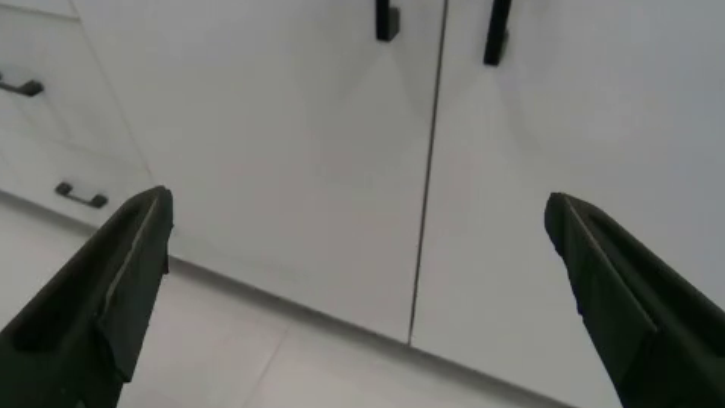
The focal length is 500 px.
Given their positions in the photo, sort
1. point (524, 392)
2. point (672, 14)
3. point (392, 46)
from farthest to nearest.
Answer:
1. point (524, 392)
2. point (392, 46)
3. point (672, 14)

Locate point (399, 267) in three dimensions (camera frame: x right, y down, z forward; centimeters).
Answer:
(4.4, 7.8, 61.3)

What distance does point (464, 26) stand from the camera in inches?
15.01

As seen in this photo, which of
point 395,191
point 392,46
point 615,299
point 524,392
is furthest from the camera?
point 524,392

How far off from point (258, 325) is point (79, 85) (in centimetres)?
47.1

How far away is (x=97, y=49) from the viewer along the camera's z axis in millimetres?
539

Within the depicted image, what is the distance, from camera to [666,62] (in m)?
0.348

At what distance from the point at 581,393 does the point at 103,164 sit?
74.3 centimetres

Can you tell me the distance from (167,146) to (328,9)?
31.7 centimetres

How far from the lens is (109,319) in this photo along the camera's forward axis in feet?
0.294

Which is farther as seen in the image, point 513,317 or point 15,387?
point 513,317

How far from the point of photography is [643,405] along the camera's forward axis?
9.3 cm

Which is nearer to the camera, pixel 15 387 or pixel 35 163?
pixel 15 387

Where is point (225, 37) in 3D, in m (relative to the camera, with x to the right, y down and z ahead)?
(-0.129, -0.157, 0.460)

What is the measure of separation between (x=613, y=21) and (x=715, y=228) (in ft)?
0.662

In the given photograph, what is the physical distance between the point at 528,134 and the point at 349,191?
201 mm

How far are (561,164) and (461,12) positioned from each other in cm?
15.7

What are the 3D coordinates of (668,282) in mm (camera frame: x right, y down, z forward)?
(57, 15, 96)

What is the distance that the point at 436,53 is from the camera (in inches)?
15.87

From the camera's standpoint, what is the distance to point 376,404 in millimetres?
758

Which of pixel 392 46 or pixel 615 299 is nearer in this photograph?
pixel 615 299

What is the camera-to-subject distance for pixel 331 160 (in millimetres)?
525

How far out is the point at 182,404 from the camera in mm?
757
